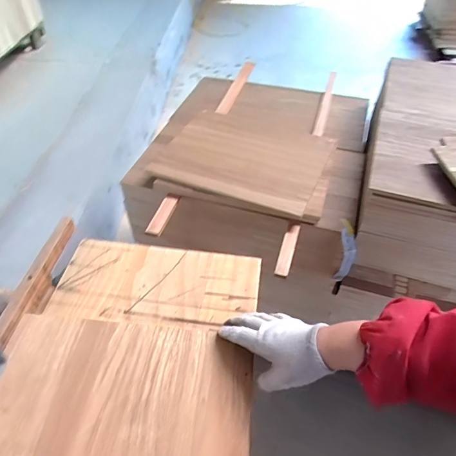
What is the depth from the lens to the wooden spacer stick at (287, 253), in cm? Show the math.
Edges: (294, 223), (280, 276)
Real size across the view: about 12.6 cm
Size in the image = sqrt((294 - 280)^2 + (276 - 223)^2) = 55 px
Focal length: about 380 px
Distance from the camera = focal length * real size / size in the image = 380 * 12.6 / 55 = 87.1 cm
